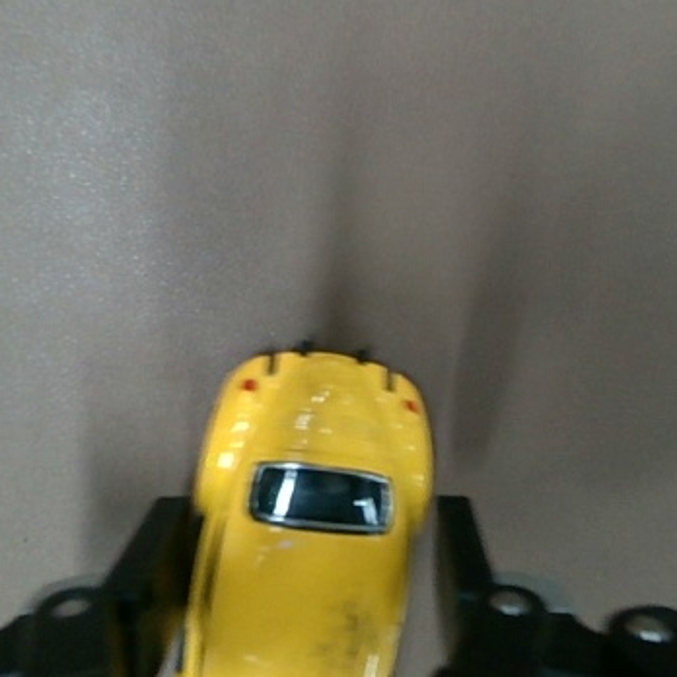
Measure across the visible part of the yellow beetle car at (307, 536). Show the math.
Actual span ≈ 3.8 cm
Edges: (202, 523), (409, 550)
Span in pixels = √((409 - 202)² + (550 - 523)²) = 209 px
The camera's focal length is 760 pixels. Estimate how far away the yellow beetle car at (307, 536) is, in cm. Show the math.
Distance = focal length × actual span / span in pixels = 760 × 3.8 / 209 = 13.8 cm
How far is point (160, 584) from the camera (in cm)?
13.6
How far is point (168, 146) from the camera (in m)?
0.155
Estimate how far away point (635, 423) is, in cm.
17.0
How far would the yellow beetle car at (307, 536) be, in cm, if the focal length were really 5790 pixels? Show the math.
Distance = focal length × actual span / span in pixels = 5790 × 3.8 / 209 = 105.3 cm
